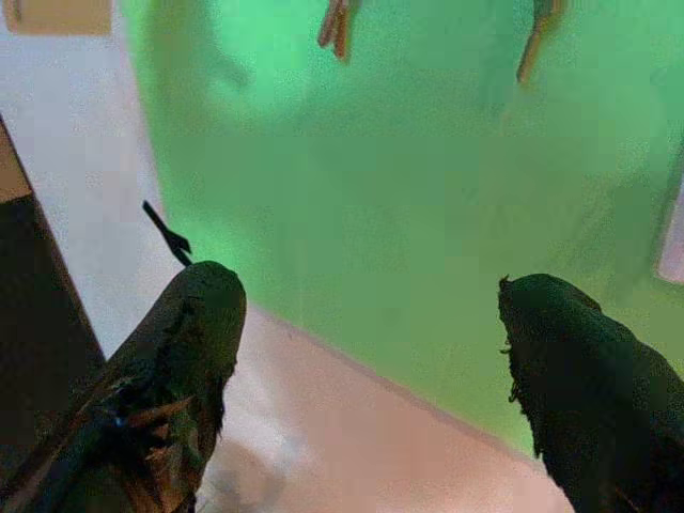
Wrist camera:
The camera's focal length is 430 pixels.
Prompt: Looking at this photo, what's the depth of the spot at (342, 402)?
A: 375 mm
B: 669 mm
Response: A

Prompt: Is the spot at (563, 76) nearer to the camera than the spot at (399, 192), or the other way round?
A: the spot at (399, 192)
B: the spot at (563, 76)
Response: B

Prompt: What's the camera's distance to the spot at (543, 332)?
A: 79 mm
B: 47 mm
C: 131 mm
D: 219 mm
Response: A

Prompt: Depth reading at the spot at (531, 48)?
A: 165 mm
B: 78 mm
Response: A

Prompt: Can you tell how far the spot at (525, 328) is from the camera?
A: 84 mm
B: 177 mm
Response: A

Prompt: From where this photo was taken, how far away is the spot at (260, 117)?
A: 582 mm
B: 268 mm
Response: B

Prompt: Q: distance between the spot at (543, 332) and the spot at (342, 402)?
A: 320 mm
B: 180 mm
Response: A

